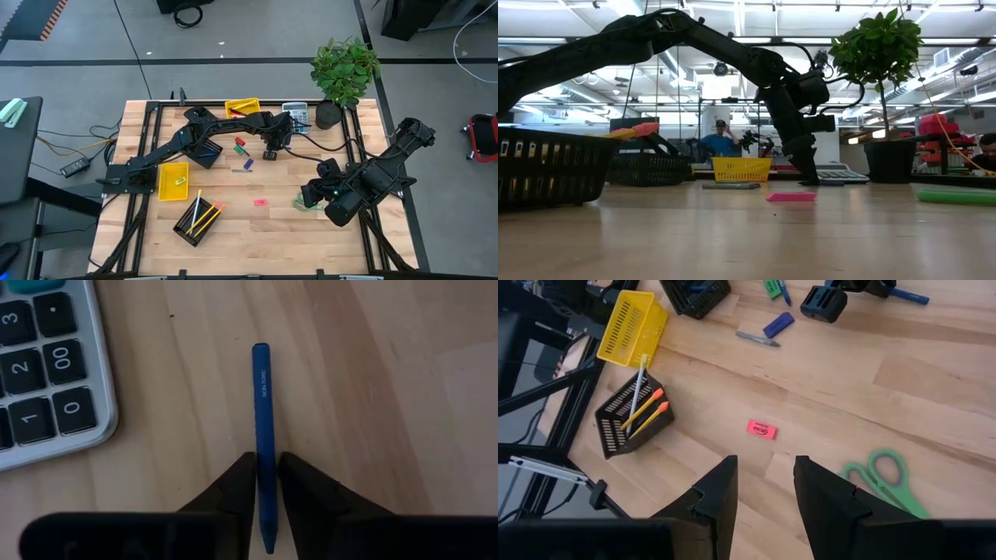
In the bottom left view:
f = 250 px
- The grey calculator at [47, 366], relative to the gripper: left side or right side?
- Left.
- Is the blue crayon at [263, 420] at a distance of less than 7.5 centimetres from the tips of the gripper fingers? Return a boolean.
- True
